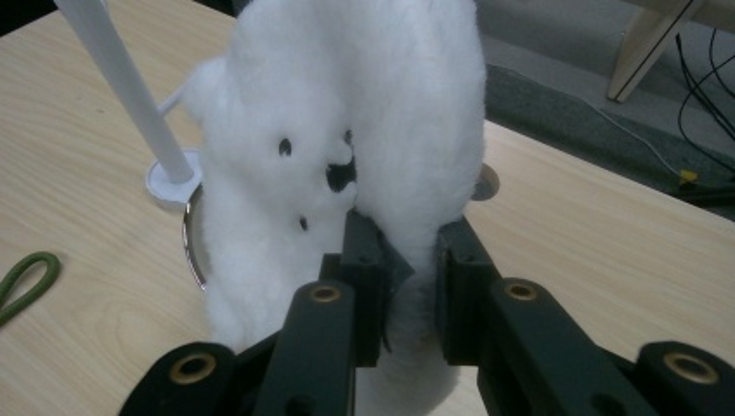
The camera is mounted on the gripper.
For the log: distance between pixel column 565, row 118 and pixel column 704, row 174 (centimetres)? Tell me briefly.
About 47.9 cm apart.

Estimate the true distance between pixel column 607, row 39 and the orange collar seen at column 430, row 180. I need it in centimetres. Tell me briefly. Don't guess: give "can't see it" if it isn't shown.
can't see it

